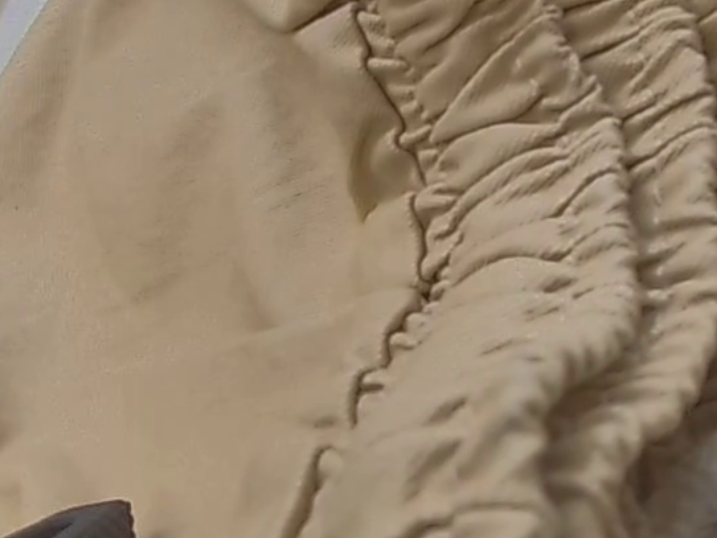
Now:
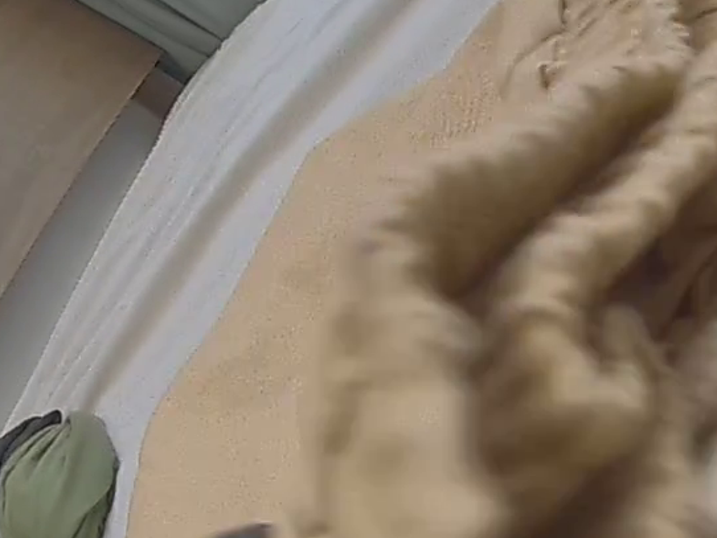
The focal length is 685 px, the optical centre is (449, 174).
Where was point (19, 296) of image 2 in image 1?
out of view
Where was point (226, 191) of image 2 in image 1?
out of view
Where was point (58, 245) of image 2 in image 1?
out of view
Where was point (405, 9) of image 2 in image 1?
out of view
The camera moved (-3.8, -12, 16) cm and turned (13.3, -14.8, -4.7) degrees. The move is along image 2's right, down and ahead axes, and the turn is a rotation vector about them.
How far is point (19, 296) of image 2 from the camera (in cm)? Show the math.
Same point in image 1: out of view, so can't triangulate
Depth by eye ≈ 92.2 cm
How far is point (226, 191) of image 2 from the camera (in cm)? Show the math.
Same point in image 1: out of view, so can't triangulate
Depth by eye ≈ 46.9 cm
